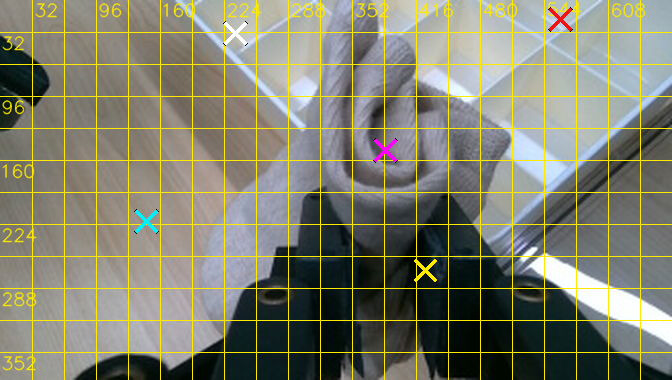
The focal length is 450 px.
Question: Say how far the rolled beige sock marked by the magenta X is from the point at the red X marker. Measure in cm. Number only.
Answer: 26.1

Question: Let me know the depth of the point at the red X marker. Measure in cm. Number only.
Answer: 28.0

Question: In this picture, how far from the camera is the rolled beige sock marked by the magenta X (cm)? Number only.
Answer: 8.0

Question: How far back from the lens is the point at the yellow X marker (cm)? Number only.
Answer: 7.9

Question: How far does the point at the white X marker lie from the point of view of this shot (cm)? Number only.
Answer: 30.8

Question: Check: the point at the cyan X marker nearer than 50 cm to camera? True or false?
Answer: true

